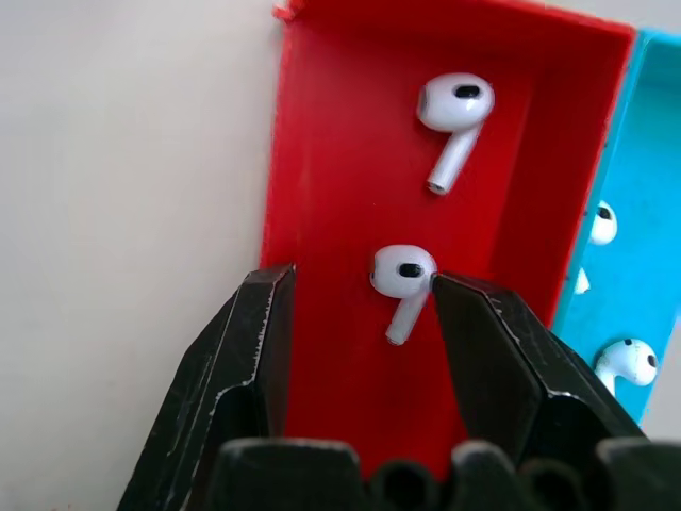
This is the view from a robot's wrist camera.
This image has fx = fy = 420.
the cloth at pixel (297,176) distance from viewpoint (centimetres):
No cloth visible
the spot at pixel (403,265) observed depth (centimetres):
11.1
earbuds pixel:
(403,279)
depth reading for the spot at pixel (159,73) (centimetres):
10.2
